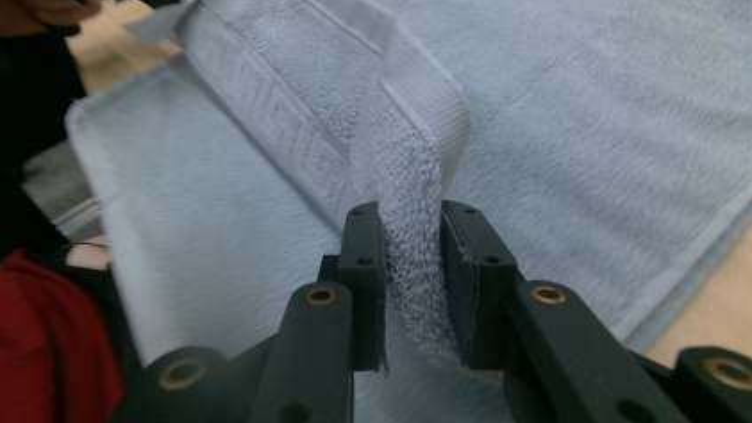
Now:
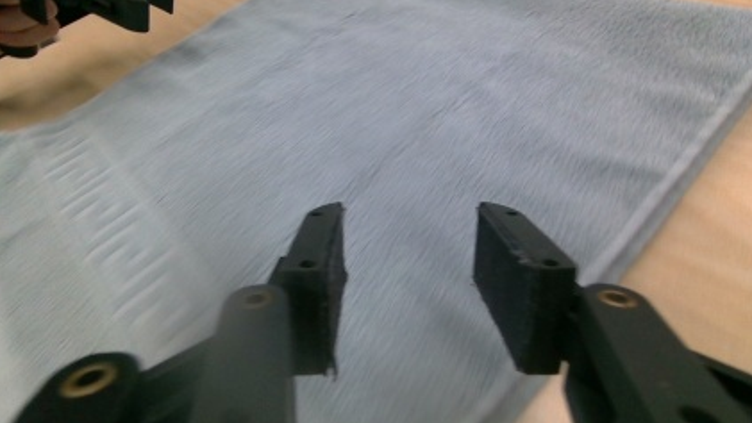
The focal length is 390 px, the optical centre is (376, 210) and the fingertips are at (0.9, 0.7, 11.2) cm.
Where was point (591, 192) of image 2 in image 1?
[719, 141]
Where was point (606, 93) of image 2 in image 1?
[725, 54]
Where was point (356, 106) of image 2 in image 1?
[462, 59]
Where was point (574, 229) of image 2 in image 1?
[707, 171]
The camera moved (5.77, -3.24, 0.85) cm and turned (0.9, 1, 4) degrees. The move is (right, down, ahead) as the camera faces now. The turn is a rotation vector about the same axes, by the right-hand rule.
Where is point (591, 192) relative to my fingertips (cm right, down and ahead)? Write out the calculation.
Match in image 1: (719, 141)
Lens distortion: small
Corrected for the turn = (719, 141) rotated by (-0.9, -1, -4) degrees = (701, 125)
Parallax in x = 701 - 591 = 110 px
Pixels from centre = 701 - 376 = 325 px
Depth = (focal length * move right - pixels from centre * move ahead) / parallax = (390 * 5.77 - 325 * 0.85) / 110 = (2250.3 - 276.25) / 110 = 1974.05 / 110 = 17.9 cm
Right of the camera = (x - centre x) * depth / focal length = (591 - 376) * 17.9 / 390 = 9.9 cm
Down from the camera = (y - centre y) * depth / focal length = (192 - 210) * 17.9 / 390 = -0.8 cm
Offset = (right, down, depth) - fingertips = (9.9, -0.8, 17.9) - (0.9, 0.7, 11.2) = (9.0, -1.5, 6.7) cm
Would the fingertips close on that exact spot? no
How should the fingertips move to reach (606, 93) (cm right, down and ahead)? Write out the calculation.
Match in image 1: (725, 54)
Lens distortion: small
Corrected for the turn = (725, 54) rotated by (-0.9, -1, -4) degrees = (700, 40)
Parallax in x = 700 - 606 = 94 px
Pixels from centre = 700 - 376 = 324 px
Depth = (focal length * move right - pixels from centre * move ahead) / parallax = (390 * 5.77 - 324 * 0.85) / 94 = (2250.3 - 275.4) / 94 = 1974.9 / 94 = 21.0 cm
Right of the camera ≈ 12.5 cm
Down from the camera ≈ -6.4 cm
Offset = (right, down, depth) - fingertips = (12.5, -6.4, 21.0) - (0.9, 0.7, 11.2) = (11.6, -7.1, 9.8) cm
Would the fingertips close on that exact spot? no
